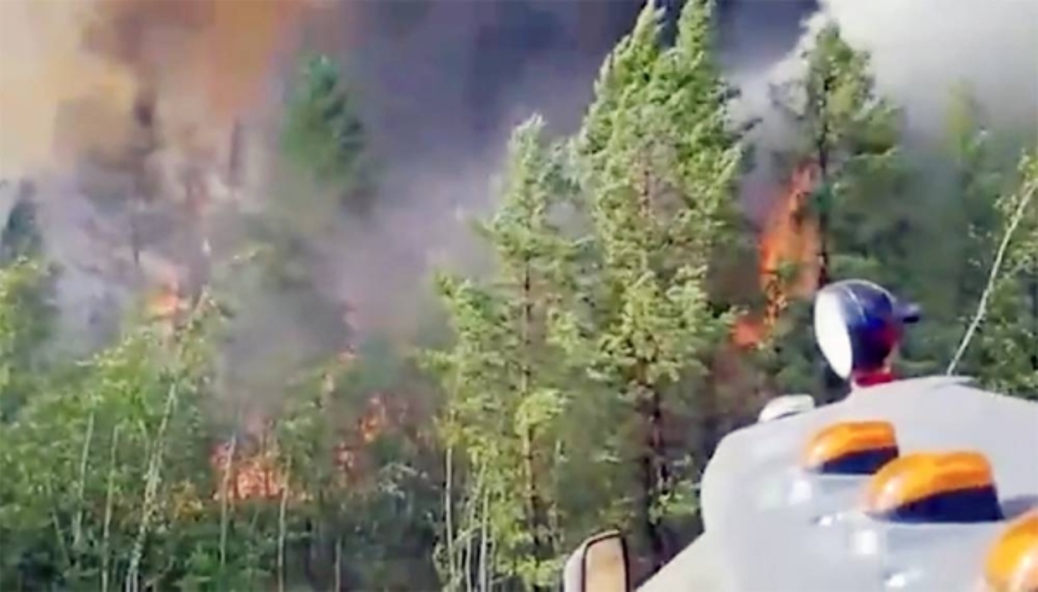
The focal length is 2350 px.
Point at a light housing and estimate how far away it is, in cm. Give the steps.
Position in the image: (858, 326)
Edge pixels: (819, 347), (909, 303)
Size in pixels = sqrt((909 - 819)^2 + (347 - 303)^2) = 100 px
Physical size ≈ 19.0 cm
Distance = focal length * physical size / size in pixels = 2350 * 19.0 / 100 = 446.5 cm
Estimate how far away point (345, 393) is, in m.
6.33
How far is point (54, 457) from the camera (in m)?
6.26
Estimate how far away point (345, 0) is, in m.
6.42
